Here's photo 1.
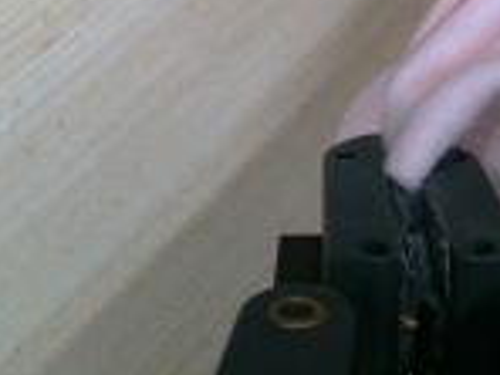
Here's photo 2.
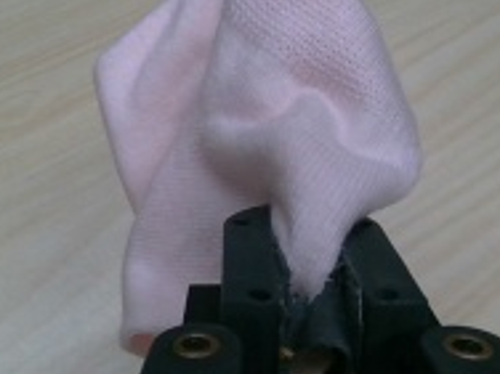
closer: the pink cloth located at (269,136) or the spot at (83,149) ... The pink cloth located at (269,136)
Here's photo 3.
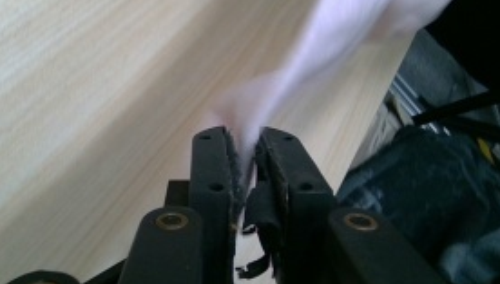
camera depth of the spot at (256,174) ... 9.8 cm
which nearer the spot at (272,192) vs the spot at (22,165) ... The spot at (272,192)
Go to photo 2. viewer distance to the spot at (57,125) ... 22.3 cm
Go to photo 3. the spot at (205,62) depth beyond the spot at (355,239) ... 11.0 cm
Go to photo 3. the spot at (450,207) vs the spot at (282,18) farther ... The spot at (450,207)
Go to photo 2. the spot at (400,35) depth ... 25.6 cm
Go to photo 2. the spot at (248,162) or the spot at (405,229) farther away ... The spot at (405,229)
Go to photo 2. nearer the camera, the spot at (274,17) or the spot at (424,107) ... The spot at (274,17)
